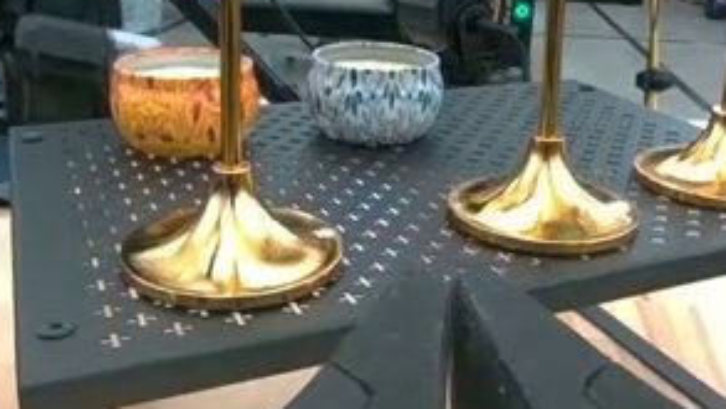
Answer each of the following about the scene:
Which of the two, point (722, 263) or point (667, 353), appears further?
point (667, 353)

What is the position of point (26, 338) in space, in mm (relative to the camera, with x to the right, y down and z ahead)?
(-85, 33, 205)

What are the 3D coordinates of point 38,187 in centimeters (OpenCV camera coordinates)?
(-12.2, -0.7, 30.3)

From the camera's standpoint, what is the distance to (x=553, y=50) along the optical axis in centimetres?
26.8

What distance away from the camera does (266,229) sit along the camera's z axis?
9.43 inches

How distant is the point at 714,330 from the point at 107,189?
1.205 feet

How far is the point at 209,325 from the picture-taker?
0.704 feet

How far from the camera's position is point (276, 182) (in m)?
0.317

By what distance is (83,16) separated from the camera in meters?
0.537

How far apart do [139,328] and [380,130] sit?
0.176 m

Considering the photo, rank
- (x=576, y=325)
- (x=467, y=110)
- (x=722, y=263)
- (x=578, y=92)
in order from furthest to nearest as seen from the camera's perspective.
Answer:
(x=576, y=325) → (x=578, y=92) → (x=467, y=110) → (x=722, y=263)

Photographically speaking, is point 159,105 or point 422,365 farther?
point 159,105

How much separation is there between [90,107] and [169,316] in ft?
1.142

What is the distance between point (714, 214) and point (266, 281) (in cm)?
17.2

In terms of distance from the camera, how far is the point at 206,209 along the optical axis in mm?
239

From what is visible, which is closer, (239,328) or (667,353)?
(239,328)

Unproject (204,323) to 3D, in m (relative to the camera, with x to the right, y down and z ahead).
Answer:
(-0.042, 0.031, 0.216)

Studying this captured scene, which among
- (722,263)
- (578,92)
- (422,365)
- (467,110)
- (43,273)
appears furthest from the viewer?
(578,92)

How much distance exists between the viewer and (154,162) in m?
0.331

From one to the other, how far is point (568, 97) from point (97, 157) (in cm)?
25.8

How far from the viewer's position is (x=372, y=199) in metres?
0.304

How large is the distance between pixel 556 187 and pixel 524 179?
0.037ft

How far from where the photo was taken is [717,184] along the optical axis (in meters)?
0.303
